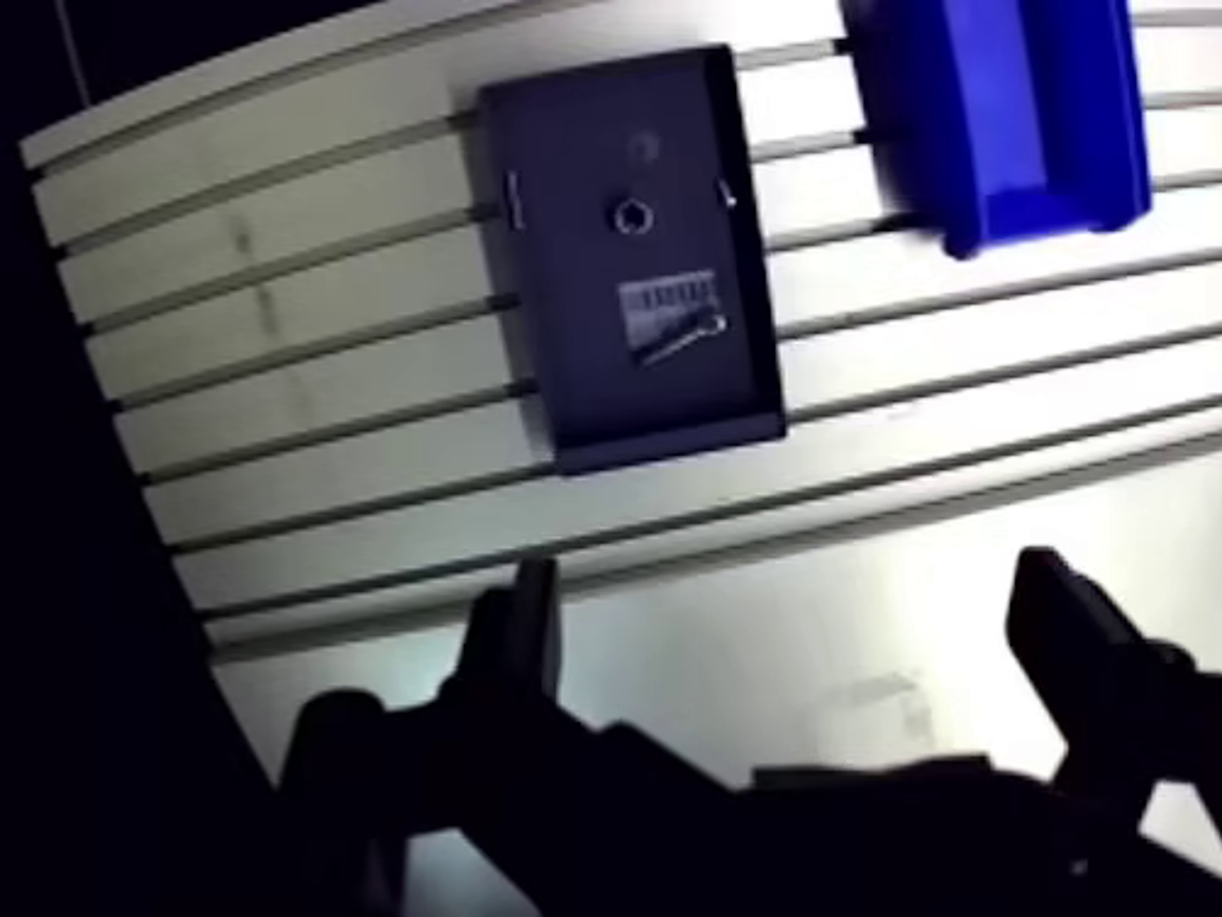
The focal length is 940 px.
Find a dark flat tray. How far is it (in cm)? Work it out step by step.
Location: (569, 267)
Edges: (594, 64), (660, 458)
Span in pixels = √((660 - 594)² + (458 - 64)²) = 399 px
Actual span ≈ 21.0 cm
Depth = focal length × actual span / span in pixels = 940 × 21.0 / 399 = 49.5 cm
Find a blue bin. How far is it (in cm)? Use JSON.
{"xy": [1013, 125], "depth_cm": 46.1}
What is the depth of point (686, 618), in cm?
56.4
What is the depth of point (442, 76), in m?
0.444
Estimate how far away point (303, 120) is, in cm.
45.0
